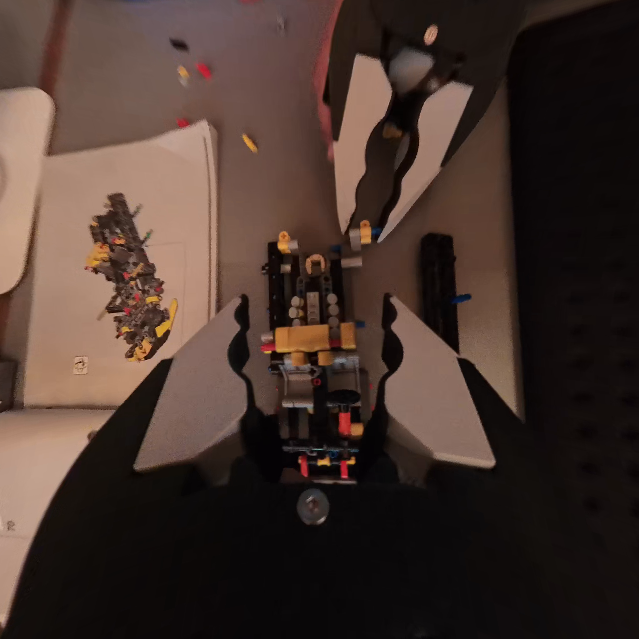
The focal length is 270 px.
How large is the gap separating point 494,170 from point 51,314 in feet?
1.365

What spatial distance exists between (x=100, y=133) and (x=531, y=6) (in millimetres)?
413

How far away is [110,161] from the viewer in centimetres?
26.8

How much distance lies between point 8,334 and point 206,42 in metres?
0.351

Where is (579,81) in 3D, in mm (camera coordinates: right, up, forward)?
(187, 171, 192)

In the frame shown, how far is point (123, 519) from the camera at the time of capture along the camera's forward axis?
0.051 m

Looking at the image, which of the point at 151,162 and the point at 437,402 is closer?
the point at 437,402

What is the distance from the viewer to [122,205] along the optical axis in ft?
0.854

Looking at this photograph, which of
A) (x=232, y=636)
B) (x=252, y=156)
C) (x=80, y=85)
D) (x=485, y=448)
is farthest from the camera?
(x=80, y=85)

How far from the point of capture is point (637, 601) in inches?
6.14

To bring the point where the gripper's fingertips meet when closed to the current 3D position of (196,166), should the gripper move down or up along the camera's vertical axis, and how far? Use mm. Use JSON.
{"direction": "up", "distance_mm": 129}

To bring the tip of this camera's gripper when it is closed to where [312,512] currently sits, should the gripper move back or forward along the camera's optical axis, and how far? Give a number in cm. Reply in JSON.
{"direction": "back", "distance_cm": 10.1}

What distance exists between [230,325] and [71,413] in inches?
8.90

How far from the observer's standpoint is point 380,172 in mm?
230

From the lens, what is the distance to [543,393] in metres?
0.182

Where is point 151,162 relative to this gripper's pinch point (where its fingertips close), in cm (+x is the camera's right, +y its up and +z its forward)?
(-16.3, 13.8, 10.8)

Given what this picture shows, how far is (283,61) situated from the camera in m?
0.255

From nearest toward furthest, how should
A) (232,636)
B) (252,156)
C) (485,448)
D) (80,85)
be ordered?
(232,636) → (485,448) → (252,156) → (80,85)

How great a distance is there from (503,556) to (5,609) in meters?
0.412

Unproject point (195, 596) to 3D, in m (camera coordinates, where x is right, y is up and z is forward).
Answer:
(-0.018, -0.041, 0.040)

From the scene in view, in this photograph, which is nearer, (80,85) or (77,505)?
(77,505)

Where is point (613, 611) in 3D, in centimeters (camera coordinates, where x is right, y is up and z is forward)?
(17.3, -17.2, 15.8)

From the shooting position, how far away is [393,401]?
0.075m

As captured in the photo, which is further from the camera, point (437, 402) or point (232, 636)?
point (437, 402)

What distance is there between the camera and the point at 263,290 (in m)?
0.233

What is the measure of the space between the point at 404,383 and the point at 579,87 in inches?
10.62

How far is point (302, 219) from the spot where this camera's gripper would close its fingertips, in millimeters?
111
